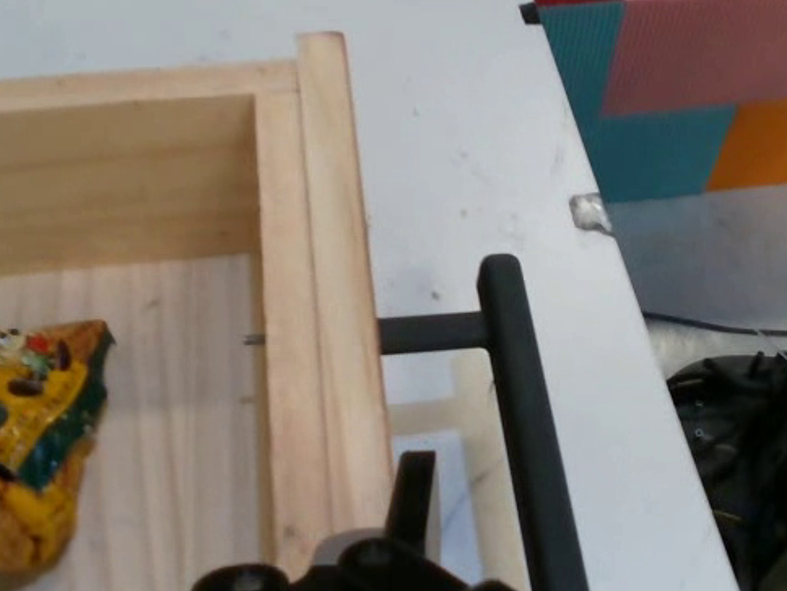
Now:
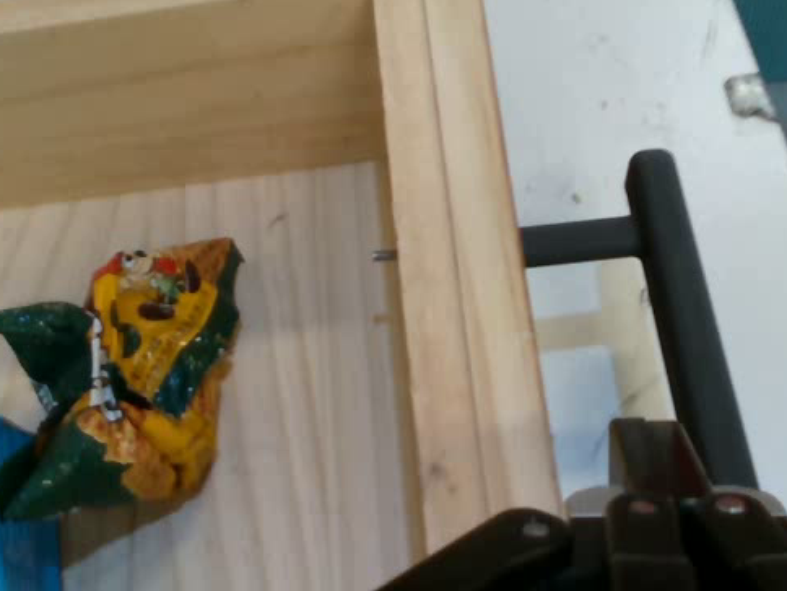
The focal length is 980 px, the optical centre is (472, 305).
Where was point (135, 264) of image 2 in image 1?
[8, 342]
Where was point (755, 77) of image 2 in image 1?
[595, 196]
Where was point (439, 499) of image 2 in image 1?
[292, 560]
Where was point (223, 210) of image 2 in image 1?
[98, 294]
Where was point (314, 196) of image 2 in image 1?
[188, 283]
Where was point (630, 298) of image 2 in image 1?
[480, 389]
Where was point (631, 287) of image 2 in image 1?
[482, 378]
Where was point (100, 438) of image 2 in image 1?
out of view
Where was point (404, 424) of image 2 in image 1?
[264, 500]
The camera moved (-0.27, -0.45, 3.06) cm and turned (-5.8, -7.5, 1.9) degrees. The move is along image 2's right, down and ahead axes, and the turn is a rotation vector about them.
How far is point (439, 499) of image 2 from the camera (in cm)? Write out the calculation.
In image 1: (292, 560)
Lens distortion: small
With the camera's turn undone = (292, 560) rotated by (5.8, 7.5, -1.9) degrees = (431, 457)
Shift in y = 457 - 499 = -42 px
Pixels from centre = 457 - 305 = 152 px
Depth = (focal length * move down - pixels from centre * move ahead) / shift = (980 * (-0.45) - 152 * 3.06) / (-42) = (-441 - 465.12) / (-42) = -906.12 / (-42) = 21.6 cm
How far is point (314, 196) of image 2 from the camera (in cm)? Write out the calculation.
In image 1: (188, 283)
Lens distortion: small
With the camera's turn undone = (188, 283) rotated by (5.8, 7.5, -1.9) degrees = (319, 192)
Shift in x = 319 - 314 = 5 px, too small to triangulate
Depth: about 35.6 cm
